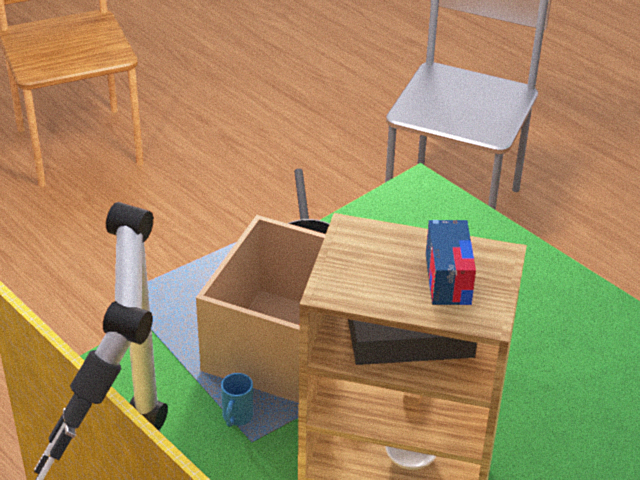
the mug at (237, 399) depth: 258 cm
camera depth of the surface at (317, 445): 239 cm
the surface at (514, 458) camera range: 259 cm
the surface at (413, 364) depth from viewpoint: 215 cm
